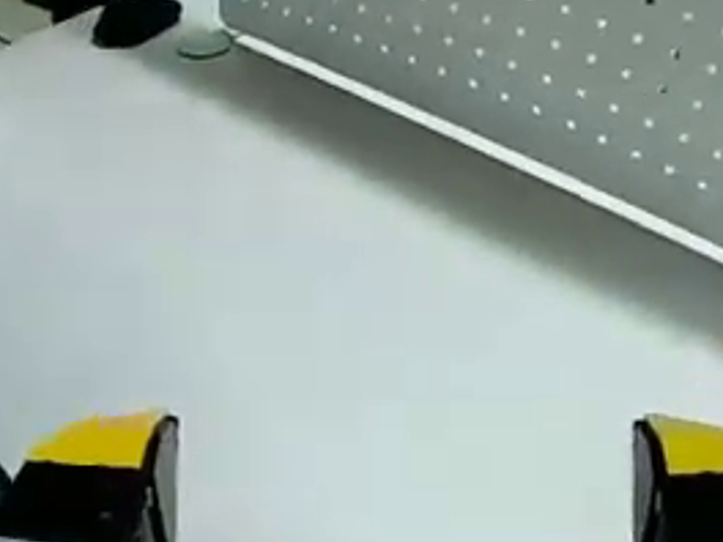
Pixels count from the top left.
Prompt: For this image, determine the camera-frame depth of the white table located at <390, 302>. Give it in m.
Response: ~0.317 metres

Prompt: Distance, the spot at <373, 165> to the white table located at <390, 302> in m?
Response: ~0.124 metres

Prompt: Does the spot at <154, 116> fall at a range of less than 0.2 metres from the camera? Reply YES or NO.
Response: NO

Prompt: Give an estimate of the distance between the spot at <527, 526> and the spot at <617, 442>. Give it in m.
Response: ~0.068 metres

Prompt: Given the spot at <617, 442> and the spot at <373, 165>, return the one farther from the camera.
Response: the spot at <373, 165>

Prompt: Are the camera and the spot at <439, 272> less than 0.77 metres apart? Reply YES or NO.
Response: YES

